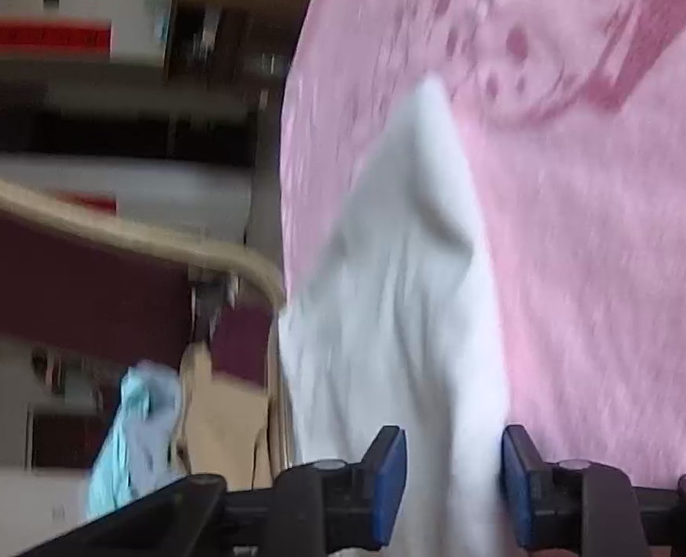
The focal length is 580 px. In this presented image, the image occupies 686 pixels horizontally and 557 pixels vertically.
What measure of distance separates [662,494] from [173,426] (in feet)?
1.762

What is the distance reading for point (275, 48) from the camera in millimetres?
2347

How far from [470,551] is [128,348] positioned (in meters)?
0.668

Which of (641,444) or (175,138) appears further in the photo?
(175,138)

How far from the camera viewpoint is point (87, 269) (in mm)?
592

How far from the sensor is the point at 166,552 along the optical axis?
0.220 ft

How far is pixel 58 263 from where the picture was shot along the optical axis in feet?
1.924

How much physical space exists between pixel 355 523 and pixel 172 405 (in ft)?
1.723

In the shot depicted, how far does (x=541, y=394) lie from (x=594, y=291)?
0.033 m

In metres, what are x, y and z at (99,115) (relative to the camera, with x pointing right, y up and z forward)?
(-1.669, 1.080, 3.567)

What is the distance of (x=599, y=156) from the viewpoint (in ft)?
0.406

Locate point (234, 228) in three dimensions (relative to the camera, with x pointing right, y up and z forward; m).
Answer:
(-0.737, 0.333, 3.856)

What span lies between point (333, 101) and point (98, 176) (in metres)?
3.496

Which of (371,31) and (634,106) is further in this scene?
(371,31)

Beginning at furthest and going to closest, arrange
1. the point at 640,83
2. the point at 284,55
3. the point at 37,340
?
1. the point at 284,55
2. the point at 37,340
3. the point at 640,83

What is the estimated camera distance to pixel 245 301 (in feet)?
1.871

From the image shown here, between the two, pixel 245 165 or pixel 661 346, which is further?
pixel 245 165

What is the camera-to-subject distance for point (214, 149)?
3.881 m

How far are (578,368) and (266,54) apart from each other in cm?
248.9

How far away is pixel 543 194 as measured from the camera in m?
0.146

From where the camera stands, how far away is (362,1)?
1.136 feet

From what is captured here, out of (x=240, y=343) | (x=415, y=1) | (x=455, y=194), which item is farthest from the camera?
(x=240, y=343)

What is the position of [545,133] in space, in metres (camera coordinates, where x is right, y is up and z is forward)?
(0.053, 0.040, 0.146)
